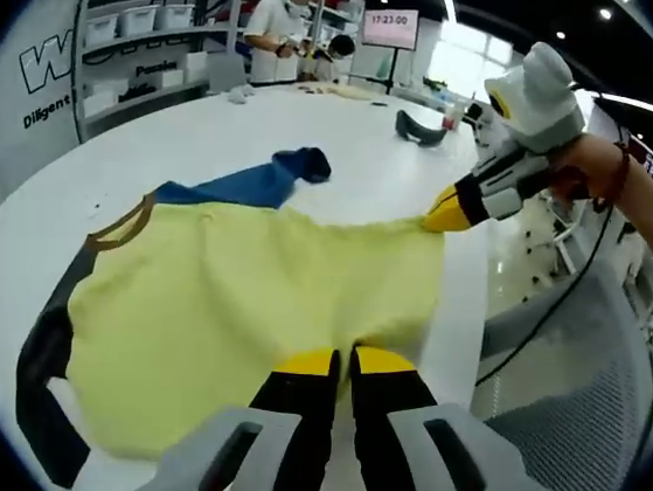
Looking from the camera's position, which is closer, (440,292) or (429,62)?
(440,292)

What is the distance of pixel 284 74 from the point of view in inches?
48.56

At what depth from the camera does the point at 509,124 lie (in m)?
0.136

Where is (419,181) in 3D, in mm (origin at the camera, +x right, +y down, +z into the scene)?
(195, -133, 481)

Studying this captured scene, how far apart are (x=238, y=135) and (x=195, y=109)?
404mm

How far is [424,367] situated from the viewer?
200 millimetres

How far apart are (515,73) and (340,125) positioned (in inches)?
25.31

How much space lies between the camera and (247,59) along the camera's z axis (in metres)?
2.389

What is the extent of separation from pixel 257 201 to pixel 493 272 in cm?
165.5

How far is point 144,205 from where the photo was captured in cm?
29.8

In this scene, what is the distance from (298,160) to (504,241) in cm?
201.6

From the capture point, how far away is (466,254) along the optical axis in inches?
13.01

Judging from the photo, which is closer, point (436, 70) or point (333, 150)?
point (333, 150)

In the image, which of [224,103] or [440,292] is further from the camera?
[224,103]

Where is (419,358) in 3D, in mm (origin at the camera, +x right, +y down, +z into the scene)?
(88, 108, 207)

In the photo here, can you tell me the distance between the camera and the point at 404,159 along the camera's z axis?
22.15 inches

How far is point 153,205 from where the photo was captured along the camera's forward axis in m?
0.300

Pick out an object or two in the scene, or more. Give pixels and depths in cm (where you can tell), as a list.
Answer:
- blue sleeve (262, 182): 38.0 cm
- brown collar (119, 225)
- white table (190, 132): 54.4 cm
- yellow shirt (249, 319)
- cable (542, 320)
- black sleeve (44, 360)
